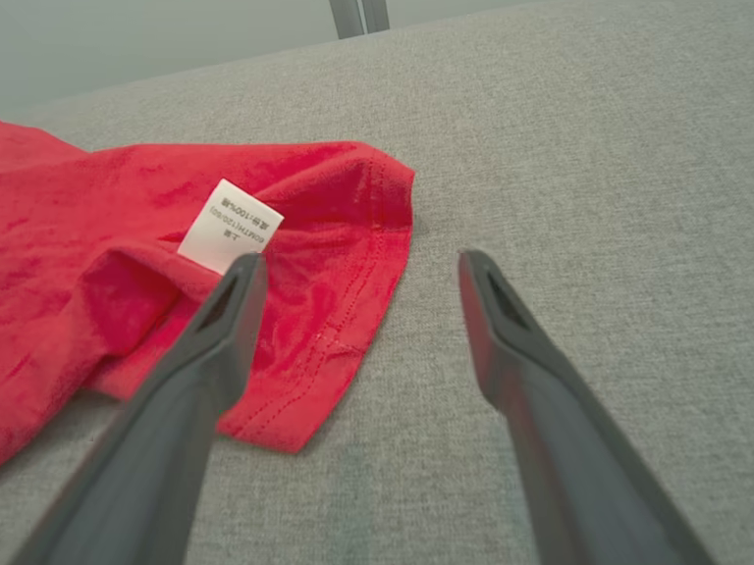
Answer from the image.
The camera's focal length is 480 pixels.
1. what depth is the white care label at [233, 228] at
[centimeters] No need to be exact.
~17 centimeters.
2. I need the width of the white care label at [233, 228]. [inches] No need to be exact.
~1 inch.
